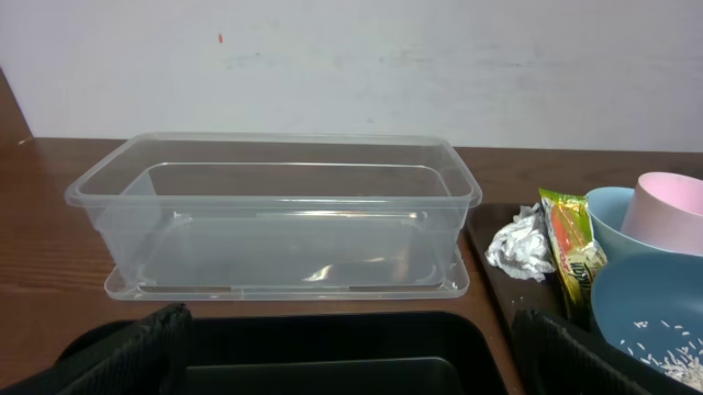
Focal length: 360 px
* **extra depth of the point at (655, 105) over the point at (200, 301) (meters):** 0.28
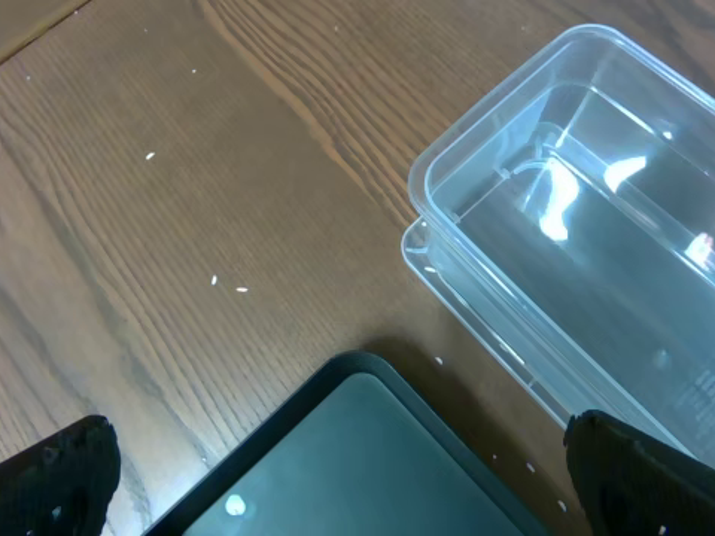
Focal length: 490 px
* **extra depth of the point at (407, 474) over the point at (461, 145) (meters):** 0.05
